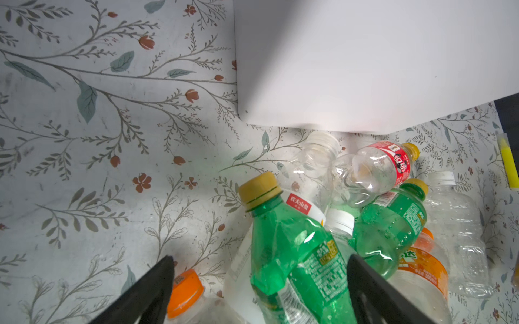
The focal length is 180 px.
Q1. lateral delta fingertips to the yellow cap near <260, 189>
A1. 0.002 m right

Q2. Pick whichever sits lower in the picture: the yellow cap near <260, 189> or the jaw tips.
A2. the jaw tips

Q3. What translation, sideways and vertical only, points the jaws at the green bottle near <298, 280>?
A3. 0.027 m right, then 0.034 m down

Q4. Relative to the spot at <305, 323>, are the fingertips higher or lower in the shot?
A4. higher

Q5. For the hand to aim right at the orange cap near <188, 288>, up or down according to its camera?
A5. down

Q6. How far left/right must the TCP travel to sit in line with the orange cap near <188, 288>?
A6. 0.056 m left

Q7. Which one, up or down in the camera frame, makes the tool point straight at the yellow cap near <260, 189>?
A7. up

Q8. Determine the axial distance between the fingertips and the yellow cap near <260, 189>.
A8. 0.045 m

